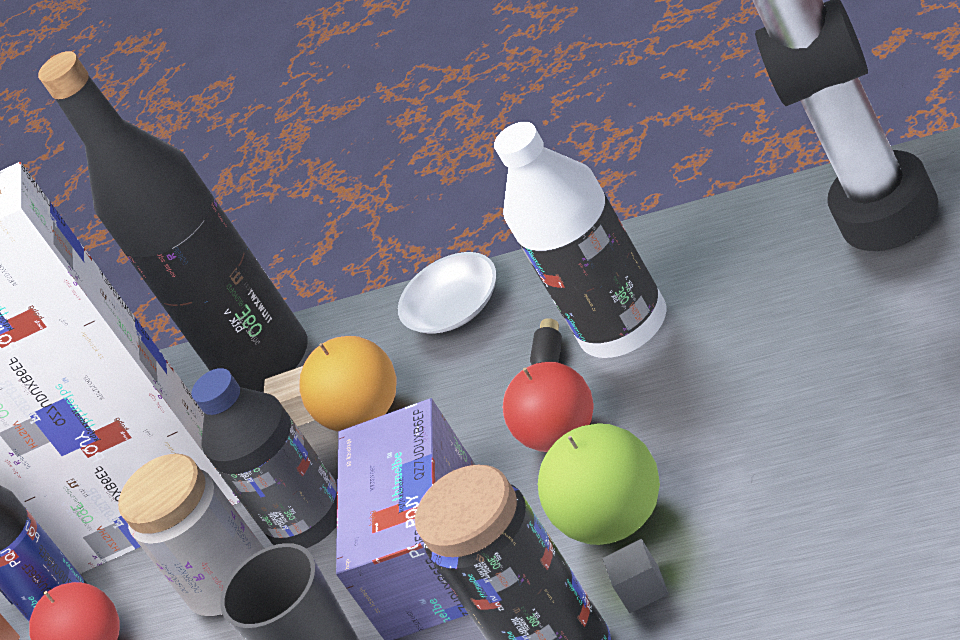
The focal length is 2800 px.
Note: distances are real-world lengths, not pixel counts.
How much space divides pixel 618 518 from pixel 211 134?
235.7cm

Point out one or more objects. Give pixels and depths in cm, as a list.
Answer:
- plug [546, 342]: 194.3 cm
- box [78, 384]: 191.2 cm

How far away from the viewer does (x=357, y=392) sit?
6.407ft

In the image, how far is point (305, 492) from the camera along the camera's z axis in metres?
1.91

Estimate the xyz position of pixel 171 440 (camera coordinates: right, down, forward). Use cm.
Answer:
(-21.5, 8.4, 195.4)

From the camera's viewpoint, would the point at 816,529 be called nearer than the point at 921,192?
Yes

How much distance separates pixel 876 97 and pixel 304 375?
1613 millimetres

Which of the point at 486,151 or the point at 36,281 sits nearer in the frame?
the point at 36,281

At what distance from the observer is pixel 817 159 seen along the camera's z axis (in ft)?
11.15

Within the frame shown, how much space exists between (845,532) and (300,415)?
1.541ft

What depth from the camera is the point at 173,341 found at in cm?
372.1

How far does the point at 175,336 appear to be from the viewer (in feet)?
12.23

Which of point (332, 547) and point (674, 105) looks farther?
point (674, 105)

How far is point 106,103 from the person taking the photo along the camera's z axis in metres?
1.95

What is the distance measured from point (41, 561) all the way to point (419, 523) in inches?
15.55

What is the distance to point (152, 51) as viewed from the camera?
4.28 m

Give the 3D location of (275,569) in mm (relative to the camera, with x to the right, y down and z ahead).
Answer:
(-131, 160, 1791)

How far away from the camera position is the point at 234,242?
6.636ft
